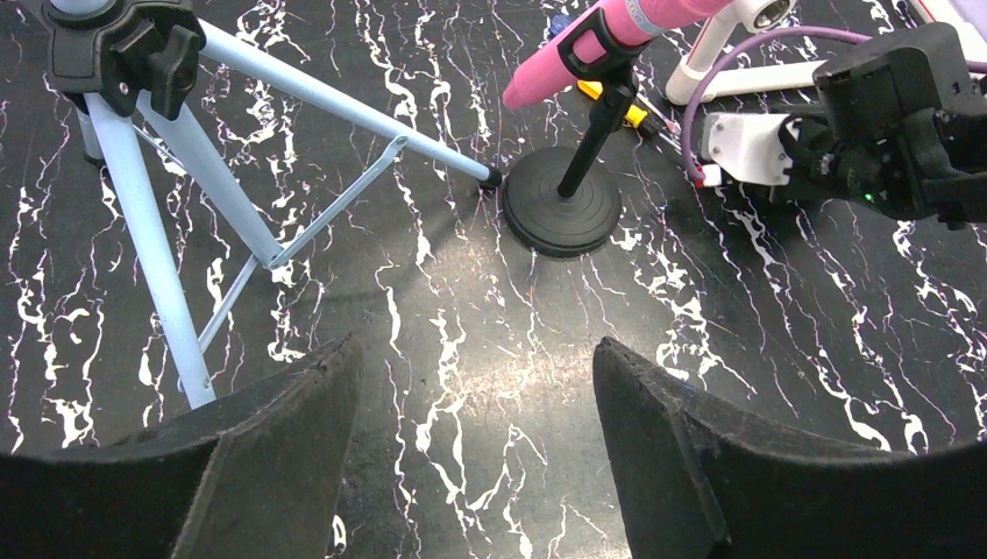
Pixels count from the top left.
If I wanted my jaws lined up with the black holder located at (560, 197), how far would I slide sideways?
A. 7.2 cm to the left
B. 7.2 cm to the right
B. 7.2 cm to the right
How far in front of the end effector tip, along its axis, is the black holder located at (560, 197)?
A. 4.0 cm
B. 7.6 cm
C. 27.4 cm
D. 14.4 cm
C. 27.4 cm
